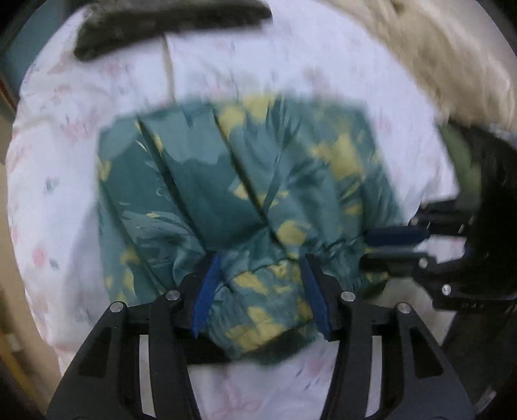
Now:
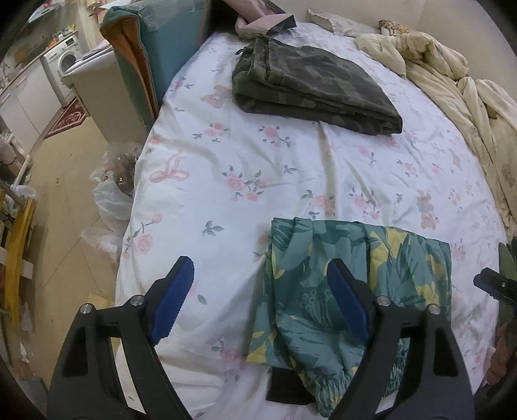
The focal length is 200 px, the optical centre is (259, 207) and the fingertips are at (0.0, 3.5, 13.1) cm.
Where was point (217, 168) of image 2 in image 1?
[56, 125]
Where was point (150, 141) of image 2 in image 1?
[11, 137]
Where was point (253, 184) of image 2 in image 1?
[89, 123]
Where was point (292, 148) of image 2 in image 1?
[130, 70]
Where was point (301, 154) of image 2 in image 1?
[140, 71]
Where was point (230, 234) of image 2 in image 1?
[68, 182]
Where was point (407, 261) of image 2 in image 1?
[283, 121]
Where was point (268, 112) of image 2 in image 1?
[109, 51]
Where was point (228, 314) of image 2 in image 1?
[77, 267]
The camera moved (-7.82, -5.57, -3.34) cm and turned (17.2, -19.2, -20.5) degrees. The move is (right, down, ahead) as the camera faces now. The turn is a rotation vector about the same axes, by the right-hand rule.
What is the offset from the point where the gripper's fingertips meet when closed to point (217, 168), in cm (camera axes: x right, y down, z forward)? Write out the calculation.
Match in image 1: (56, 125)
Lens distortion: too large to triangulate
Estimated depth ≈ 23.4 cm
Right of the camera ≈ -5.0 cm
Down from the camera ≈ -4.7 cm
Offset = (right, down, depth) - fingertips = (-5.0, -4.7, 23.4) - (0.0, 3.5, 13.1) = (-5.0, -8.2, 10.3) cm
Between the fingers? no
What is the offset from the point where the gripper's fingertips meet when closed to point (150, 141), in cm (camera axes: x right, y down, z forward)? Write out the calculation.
Match in image 1: (11, 137)
Lens distortion: too large to triangulate
Estimated depth ≈ 24.6 cm
Right of the camera ≈ -15.8 cm
Down from the camera ≈ -9.6 cm
Offset = (right, down, depth) - fingertips = (-15.8, -9.6, 24.6) - (0.0, 3.5, 13.1) = (-15.8, -13.1, 11.5) cm
Between the fingers? no
